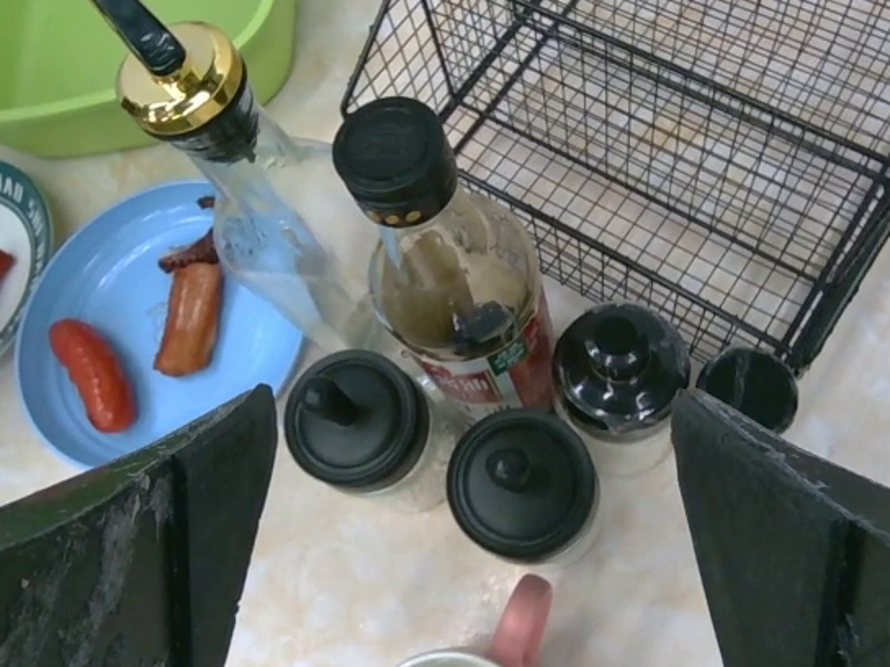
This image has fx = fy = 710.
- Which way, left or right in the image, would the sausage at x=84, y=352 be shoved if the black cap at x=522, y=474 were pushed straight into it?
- Left
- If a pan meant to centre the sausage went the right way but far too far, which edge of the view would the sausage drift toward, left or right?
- Right
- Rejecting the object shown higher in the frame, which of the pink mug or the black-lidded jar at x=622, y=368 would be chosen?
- The pink mug
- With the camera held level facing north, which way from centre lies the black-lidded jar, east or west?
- East
